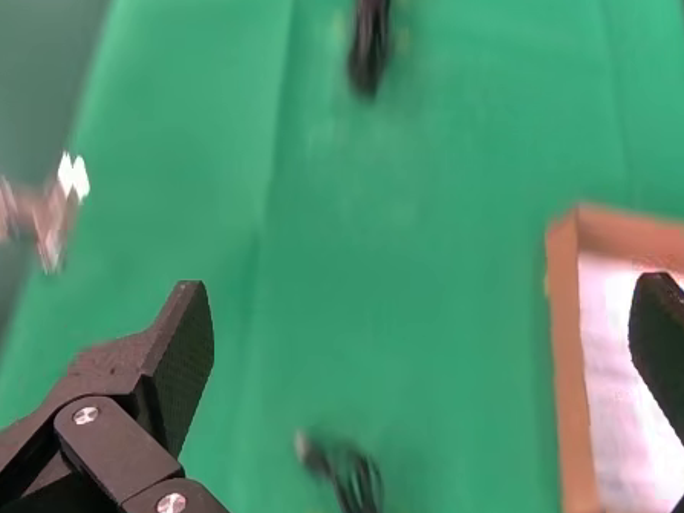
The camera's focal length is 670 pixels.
Q1. What's the distance from my viewpoint to point <635, 16>, in centimetres? Leave out the unit.
A1. 77.5

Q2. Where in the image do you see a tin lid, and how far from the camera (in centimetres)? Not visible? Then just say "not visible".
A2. not visible

Q3. Where along the depth axis is the box, counting from the camera, in centimetres? Leave out the unit. Not visible? Then just say "not visible".
A3. 53.5

